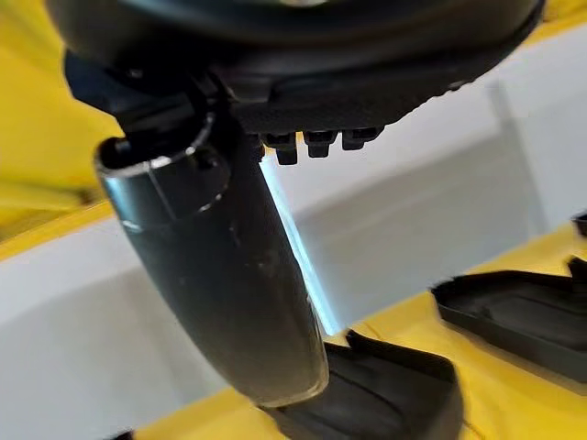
- Does the gap between the lens and the surface at [351, 29] exceed 9 centimeters?
- No
- Which has the lower depth value, the surface at [322, 357] or the surface at [356, 110]?
- The surface at [356, 110]
- distance the surface at [351, 29] and the surface at [251, 297]
Answer in centimetres. Roughly is fine.
- 6 centimeters
- Depth to the surface at [251, 297], please. Answer in centimetres. Roughly is fine.
- 7 centimeters
